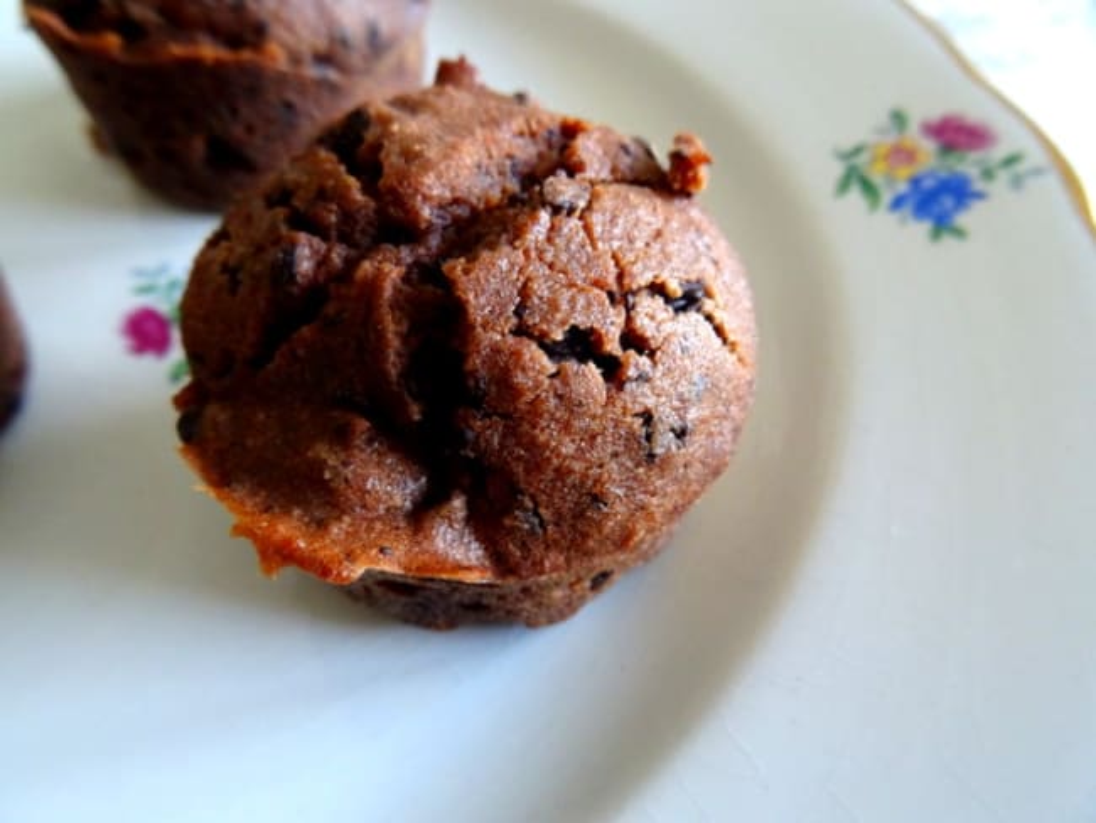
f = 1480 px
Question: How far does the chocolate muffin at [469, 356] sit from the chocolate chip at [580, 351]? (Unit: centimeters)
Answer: Around 1.3 cm, point to point.

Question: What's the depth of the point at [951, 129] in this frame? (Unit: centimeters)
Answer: Roughly 22.0 cm.

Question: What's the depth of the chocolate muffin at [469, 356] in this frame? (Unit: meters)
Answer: Around 0.166 m.

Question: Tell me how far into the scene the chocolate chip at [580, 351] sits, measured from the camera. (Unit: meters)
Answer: Around 0.168 m.

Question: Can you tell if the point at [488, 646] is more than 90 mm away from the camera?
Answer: Yep.

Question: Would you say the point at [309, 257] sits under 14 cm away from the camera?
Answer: Nope.

